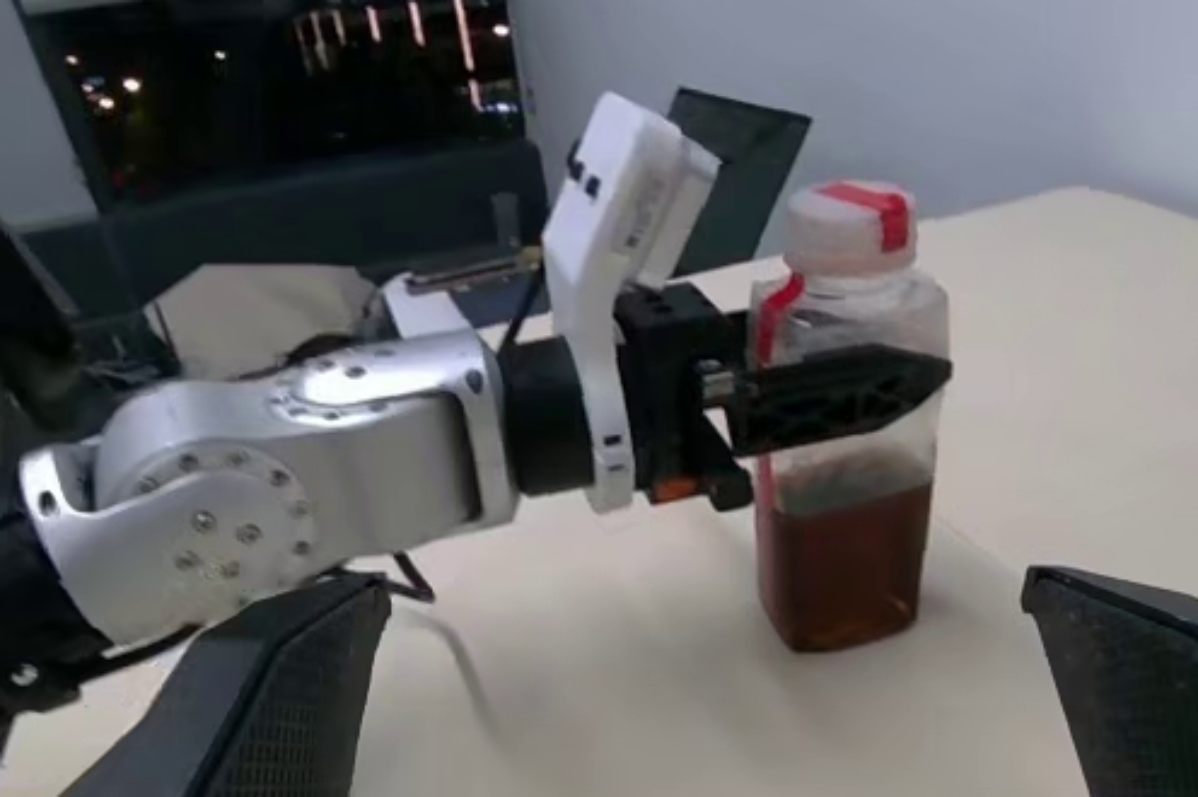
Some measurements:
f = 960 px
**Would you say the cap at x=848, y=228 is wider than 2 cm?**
yes

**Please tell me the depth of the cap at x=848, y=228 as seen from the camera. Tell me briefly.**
Its depth is about 28.6 cm.

